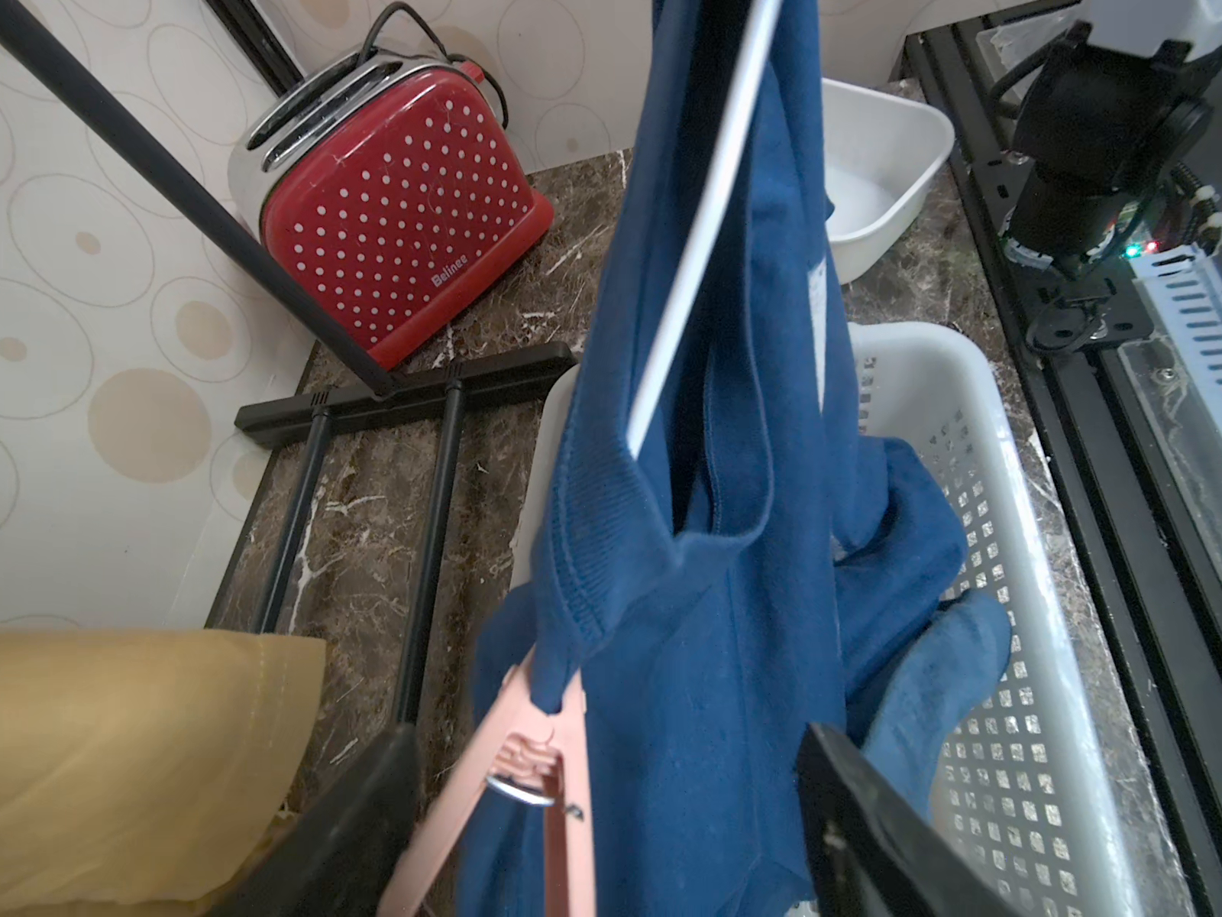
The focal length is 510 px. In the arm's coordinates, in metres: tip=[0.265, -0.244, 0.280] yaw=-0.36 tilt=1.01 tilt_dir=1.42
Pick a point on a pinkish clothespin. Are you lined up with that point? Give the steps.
Pinkish clothespin: at (518, 763)
Where the gripper would land if lowered vertically: (699, 752)
Error right in the image ~ -0.019 m
Error up in the image ~ -0.003 m
Image right, in the arm's axes = (cos(yaw), sin(yaw)) = (cos(-0.36), sin(-0.36)) = (0.936, -0.352)
Image up, in the arm's axes = (-sin(yaw), cos(yaw)) = (0.352, 0.936)
Move = error right * image right + error up * image up = -0.019 * (0.936, -0.352) + (-0.003) * (0.352, 0.936) = (-0.019, 0.004) m
New position = tip + move = (0.265, -0.244) + (-0.019, 0.004) = (0.246, -0.240) m
Distance to move = sqrt((-0.019)**2 + 0.004**2) = 0.019 m
Lined up (within 0.02 m)? 0.019 < 0.02, so yes
